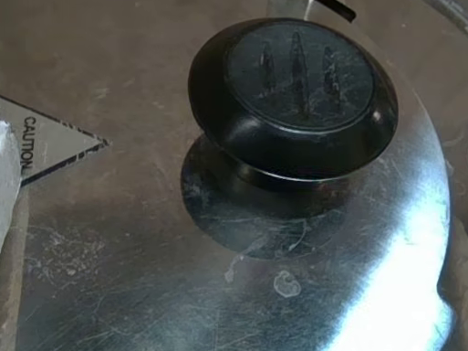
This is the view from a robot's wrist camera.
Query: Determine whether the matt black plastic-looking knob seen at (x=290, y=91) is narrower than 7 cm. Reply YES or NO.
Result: YES.
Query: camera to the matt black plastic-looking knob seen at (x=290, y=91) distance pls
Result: It's 5.1 in away.
